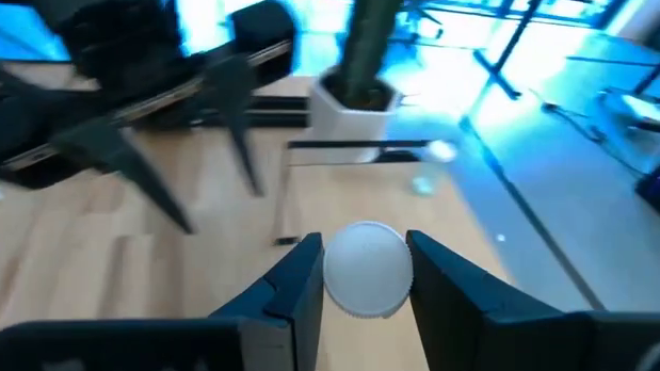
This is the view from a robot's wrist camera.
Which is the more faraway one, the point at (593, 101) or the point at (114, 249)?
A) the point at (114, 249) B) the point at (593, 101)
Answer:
B) the point at (593, 101)
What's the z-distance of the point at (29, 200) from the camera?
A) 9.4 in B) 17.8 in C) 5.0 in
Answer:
B) 17.8 in
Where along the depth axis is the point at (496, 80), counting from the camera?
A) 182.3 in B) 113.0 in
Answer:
B) 113.0 in
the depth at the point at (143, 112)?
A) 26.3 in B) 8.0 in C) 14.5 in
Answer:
B) 8.0 in
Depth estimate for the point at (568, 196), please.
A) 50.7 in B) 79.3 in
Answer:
B) 79.3 in
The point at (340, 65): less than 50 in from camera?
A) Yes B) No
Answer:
A) Yes
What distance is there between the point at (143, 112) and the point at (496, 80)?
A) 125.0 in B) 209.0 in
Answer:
A) 125.0 in
